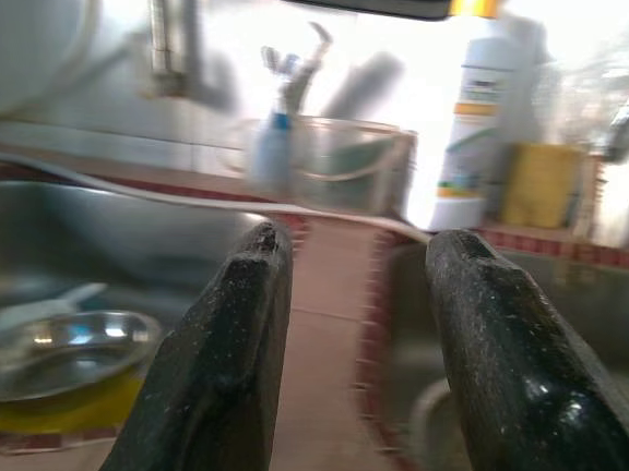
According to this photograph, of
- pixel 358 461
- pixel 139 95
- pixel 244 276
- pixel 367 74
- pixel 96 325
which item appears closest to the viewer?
pixel 244 276

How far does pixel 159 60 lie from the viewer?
0.472 m

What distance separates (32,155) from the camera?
1.862ft

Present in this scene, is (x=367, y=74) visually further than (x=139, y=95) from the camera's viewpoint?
No

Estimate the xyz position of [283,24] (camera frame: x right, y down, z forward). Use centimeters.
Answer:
(-3.5, -23.6, 48.2)

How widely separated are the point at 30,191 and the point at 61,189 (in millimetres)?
39

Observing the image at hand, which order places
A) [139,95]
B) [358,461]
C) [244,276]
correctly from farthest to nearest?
[139,95]
[358,461]
[244,276]

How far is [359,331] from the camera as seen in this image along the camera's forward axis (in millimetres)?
273

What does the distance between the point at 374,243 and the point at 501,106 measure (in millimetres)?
175

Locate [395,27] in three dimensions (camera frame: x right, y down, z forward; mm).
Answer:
(87, -224, 463)

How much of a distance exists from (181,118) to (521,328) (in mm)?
543

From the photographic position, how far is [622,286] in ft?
1.418

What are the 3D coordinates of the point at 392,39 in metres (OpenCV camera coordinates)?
(0.085, -0.213, 0.468)

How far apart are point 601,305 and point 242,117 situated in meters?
0.443

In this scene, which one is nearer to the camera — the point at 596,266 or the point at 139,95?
the point at 596,266

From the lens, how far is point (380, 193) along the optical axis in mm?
429

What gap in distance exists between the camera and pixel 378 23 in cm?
46.5

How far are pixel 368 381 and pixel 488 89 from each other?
0.290 metres

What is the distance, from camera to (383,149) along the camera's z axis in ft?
1.361

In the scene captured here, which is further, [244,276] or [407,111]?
[407,111]

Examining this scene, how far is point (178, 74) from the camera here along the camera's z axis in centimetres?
50.6

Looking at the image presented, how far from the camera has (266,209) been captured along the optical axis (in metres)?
0.460

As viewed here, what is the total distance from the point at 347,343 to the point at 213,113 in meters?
0.375
